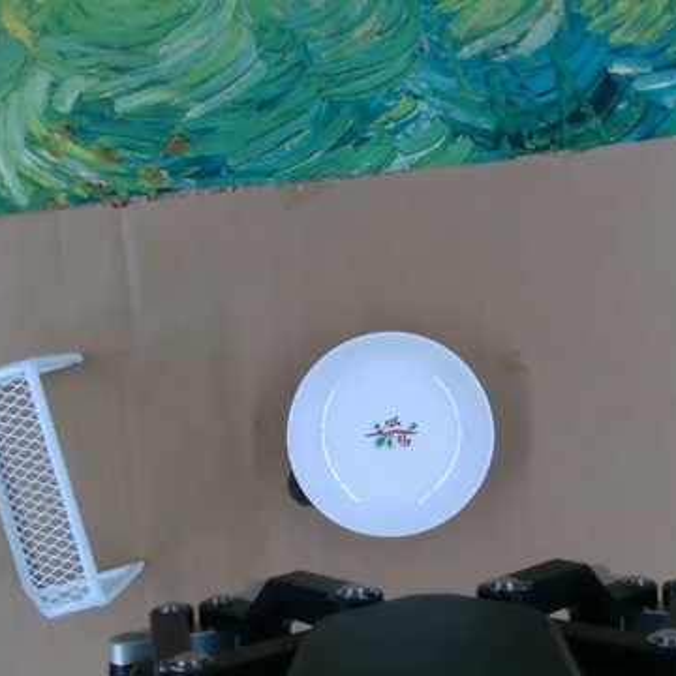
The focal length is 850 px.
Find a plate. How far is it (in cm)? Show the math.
Pixel: (389, 415)
Edges: (288, 434), (492, 434)
Size in the image = 492 - 288 = 204 px
Actual size: about 10.3 cm
Distance from the camera = focal length * actual size / size in the image = 850 * 10.3 / 204 = 42.9 cm
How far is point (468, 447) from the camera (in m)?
0.43
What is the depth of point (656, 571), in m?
0.44
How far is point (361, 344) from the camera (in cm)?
42.4
